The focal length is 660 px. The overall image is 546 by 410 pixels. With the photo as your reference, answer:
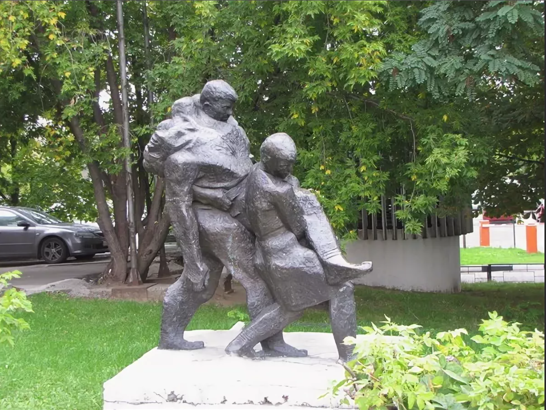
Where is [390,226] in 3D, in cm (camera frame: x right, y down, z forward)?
(228, 41, 1277)

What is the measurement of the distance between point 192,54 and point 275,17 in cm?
138

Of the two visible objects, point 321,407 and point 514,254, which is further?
point 514,254

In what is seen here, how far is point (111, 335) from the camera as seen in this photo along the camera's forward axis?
7.73m

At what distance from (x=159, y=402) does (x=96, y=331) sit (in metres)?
4.23

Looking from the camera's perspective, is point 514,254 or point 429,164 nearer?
point 429,164

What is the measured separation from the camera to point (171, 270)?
13.8 m

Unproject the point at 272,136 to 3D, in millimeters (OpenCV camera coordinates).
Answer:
(-3, -452, 4359)

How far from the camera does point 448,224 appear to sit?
1302 centimetres

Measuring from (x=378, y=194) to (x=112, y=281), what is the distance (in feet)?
18.8

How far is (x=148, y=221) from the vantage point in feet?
38.3

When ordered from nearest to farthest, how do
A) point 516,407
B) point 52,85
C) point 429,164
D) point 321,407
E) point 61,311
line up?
point 516,407 → point 321,407 → point 429,164 → point 61,311 → point 52,85

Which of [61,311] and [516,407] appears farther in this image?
[61,311]

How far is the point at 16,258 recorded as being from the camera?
1683 cm

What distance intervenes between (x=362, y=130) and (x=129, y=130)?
428cm

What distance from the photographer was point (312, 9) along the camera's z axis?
7066 mm

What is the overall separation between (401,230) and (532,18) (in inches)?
260

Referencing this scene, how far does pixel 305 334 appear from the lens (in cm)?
541

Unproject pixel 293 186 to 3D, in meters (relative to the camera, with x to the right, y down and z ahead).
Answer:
(0.14, -0.13, 4.46)

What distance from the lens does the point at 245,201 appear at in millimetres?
4500

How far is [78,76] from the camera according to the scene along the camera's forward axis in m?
9.39

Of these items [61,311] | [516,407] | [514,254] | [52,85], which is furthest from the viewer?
[514,254]

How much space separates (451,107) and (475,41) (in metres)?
1.17
